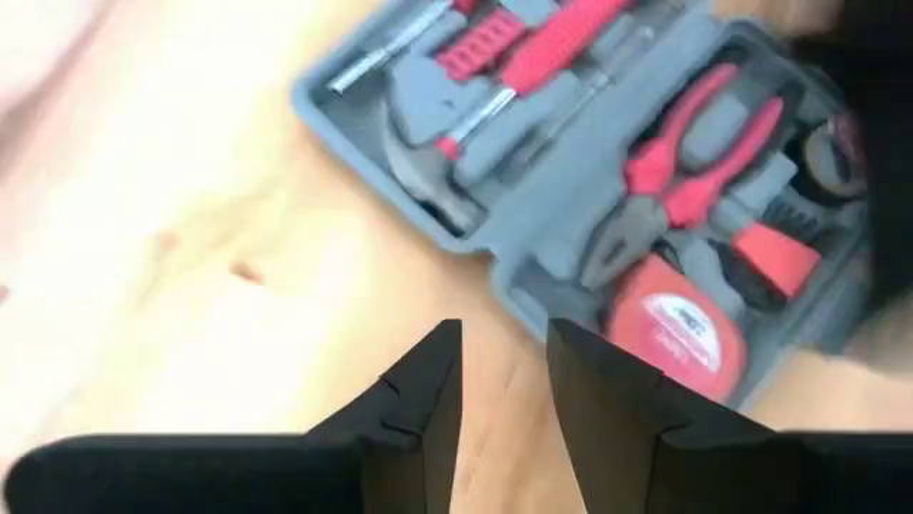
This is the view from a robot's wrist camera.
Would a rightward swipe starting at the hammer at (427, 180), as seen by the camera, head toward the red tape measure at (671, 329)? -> Yes.
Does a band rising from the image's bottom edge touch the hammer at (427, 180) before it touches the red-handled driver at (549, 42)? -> Yes.
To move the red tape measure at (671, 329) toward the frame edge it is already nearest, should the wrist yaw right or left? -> Left.
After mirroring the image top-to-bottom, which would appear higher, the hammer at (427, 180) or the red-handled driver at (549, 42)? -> The hammer.
